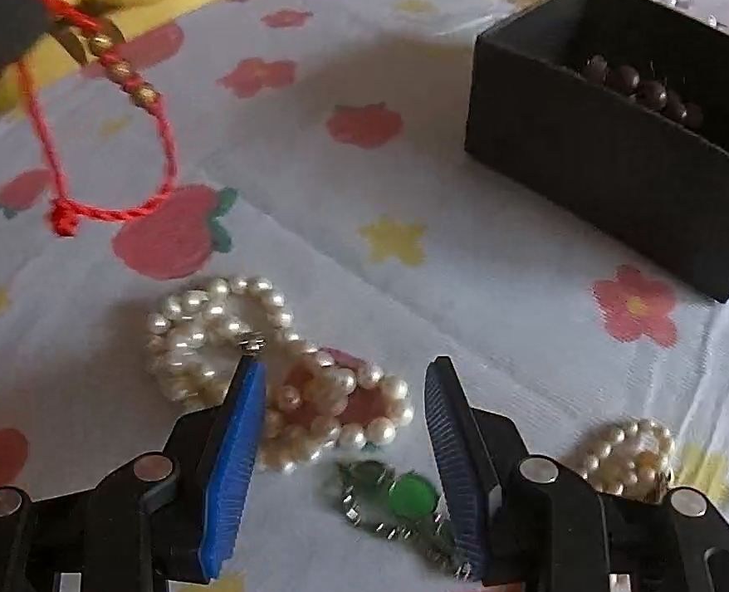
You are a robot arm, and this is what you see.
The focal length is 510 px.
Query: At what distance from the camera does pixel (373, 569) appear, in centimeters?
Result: 11.9 cm
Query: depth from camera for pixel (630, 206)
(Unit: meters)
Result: 0.166 m
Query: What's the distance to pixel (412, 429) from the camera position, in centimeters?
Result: 14.2 cm
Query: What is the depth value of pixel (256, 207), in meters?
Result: 0.196 m
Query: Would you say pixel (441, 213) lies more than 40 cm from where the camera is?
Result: nope
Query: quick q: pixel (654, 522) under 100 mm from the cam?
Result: yep
